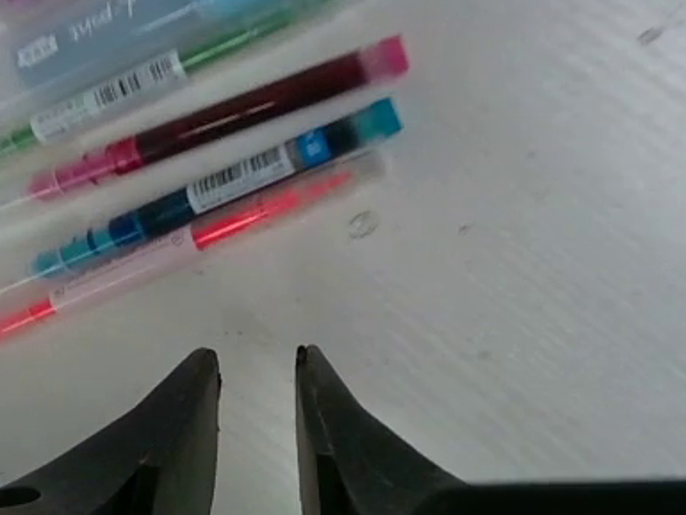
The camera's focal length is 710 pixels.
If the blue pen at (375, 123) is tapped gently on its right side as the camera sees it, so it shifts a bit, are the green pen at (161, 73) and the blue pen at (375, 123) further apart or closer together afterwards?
closer together
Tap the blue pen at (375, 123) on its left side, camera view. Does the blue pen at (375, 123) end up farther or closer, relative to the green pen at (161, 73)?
farther
